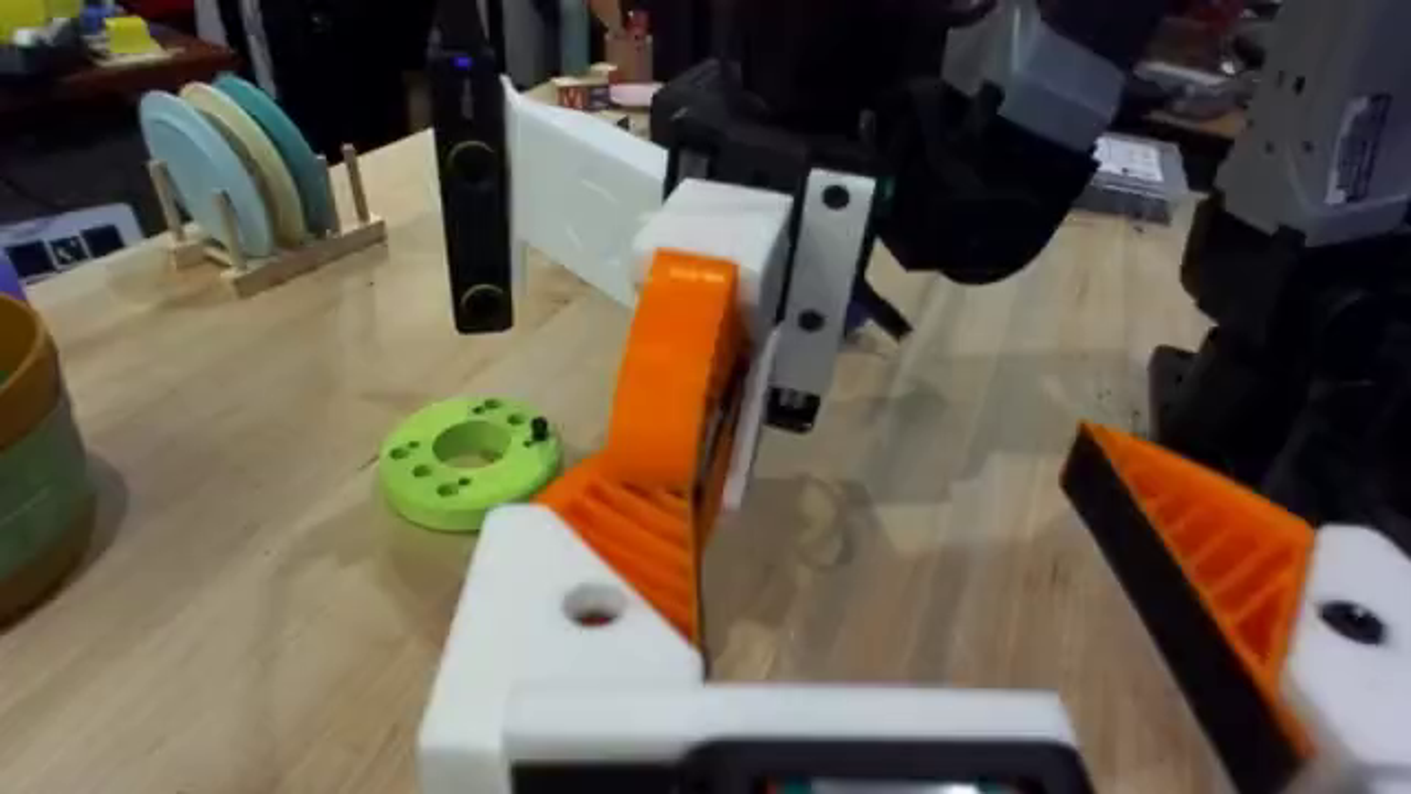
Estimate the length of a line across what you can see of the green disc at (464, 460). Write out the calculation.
Actual size ≈ 8.6 cm
Edge pixels: (394, 505), (537, 414)
Size in pixels = √((537 - 394)² + (505 - 414)²) = 169 px
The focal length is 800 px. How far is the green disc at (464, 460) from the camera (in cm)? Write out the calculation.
Depth = focal length × actual size / size in pixels = 800 × 8.6 / 169 = 40.7 cm
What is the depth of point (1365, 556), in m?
0.12
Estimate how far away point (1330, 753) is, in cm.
9.8
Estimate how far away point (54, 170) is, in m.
1.53
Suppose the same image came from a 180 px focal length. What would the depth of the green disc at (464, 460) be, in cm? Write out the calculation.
Depth = focal length × actual size / size in pixels = 180 × 8.6 / 169 = 9.2 cm
